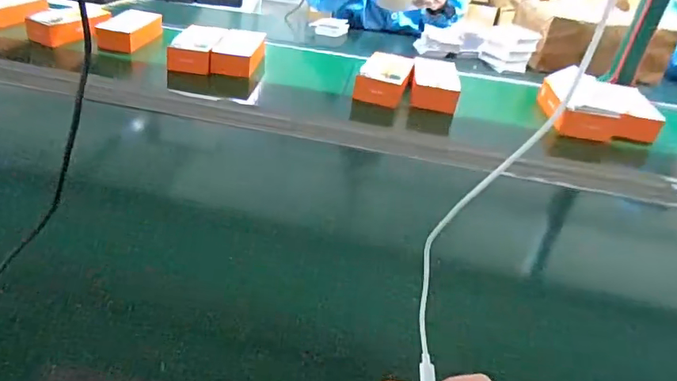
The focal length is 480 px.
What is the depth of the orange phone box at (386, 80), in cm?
112.8
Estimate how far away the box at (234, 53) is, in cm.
120.2
